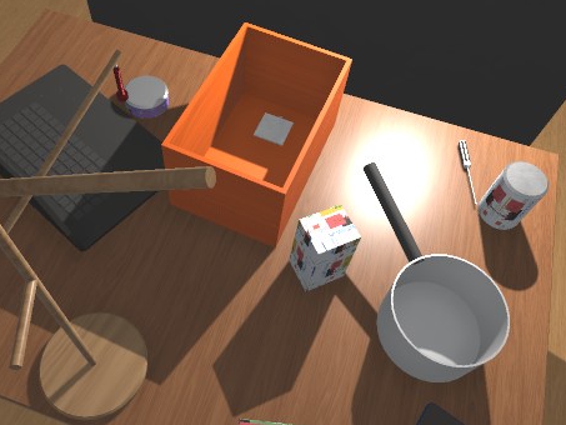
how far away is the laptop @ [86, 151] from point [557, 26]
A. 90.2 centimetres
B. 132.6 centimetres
A.
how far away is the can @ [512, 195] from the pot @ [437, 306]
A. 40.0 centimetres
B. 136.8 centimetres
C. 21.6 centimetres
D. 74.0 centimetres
C.
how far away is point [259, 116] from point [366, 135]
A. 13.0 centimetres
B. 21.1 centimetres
B.
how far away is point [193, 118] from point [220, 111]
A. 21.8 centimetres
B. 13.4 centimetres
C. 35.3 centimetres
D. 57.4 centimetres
B.
